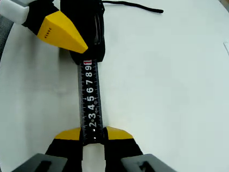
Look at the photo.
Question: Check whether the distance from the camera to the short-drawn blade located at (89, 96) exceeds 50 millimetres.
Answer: yes

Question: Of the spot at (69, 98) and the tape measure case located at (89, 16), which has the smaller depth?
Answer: the tape measure case located at (89, 16)

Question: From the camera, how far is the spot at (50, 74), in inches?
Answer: 5.6 inches

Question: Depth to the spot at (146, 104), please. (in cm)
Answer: 14.4 centimetres

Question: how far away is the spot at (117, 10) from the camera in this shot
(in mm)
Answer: 189 millimetres

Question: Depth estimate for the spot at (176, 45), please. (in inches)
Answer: 7.0 inches

